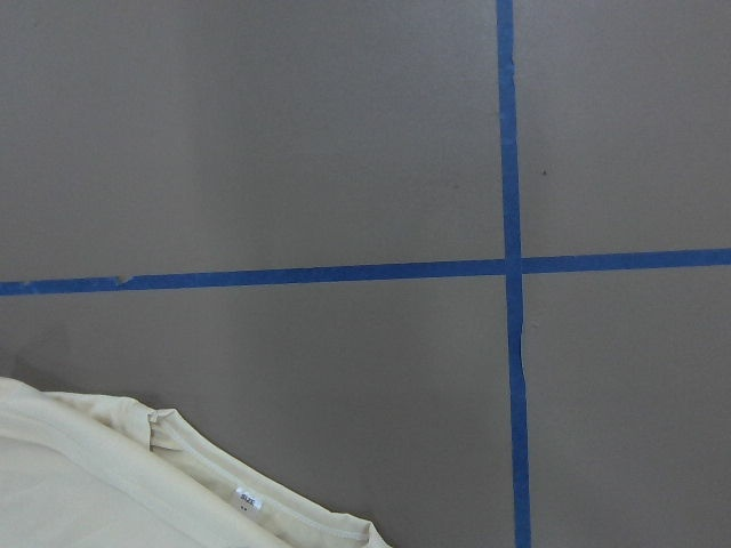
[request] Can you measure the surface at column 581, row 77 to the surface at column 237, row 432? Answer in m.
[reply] About 0.321 metres
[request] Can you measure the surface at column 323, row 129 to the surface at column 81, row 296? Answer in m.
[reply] About 0.206 metres
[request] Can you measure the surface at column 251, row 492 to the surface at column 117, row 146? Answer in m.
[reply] About 0.254 metres
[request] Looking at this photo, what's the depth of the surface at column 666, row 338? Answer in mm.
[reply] About 323 millimetres
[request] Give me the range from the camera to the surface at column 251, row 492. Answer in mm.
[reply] About 354 millimetres
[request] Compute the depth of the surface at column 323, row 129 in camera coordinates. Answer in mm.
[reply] About 346 millimetres
